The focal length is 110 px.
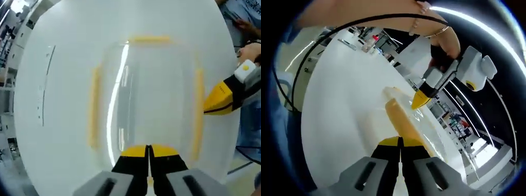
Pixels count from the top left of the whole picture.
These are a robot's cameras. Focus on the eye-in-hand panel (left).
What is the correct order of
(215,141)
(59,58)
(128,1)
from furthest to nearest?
(59,58)
(128,1)
(215,141)

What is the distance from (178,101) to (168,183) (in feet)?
0.43

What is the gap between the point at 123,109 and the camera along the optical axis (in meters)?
0.18

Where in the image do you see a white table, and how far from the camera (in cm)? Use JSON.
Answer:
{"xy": [66, 37], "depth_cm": 24.9}

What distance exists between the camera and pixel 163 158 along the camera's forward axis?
0.08m

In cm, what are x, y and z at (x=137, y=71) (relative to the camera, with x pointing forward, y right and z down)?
(17.8, 1.1, -4.4)

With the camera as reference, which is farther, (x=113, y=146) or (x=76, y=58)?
(x=76, y=58)

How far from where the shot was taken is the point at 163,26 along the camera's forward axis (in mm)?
172

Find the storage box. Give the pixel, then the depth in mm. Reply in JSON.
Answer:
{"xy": [147, 97], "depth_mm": 170}

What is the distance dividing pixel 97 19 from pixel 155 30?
0.531 feet

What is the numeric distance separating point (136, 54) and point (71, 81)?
0.496 ft

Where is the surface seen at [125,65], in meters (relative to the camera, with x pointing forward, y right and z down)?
(0.185, -0.009, -0.055)

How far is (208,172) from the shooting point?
0.418 feet

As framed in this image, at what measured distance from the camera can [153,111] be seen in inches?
6.53

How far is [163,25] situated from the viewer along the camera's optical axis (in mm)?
172

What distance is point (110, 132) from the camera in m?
0.18

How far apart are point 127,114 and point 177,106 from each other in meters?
0.08

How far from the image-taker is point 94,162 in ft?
0.62
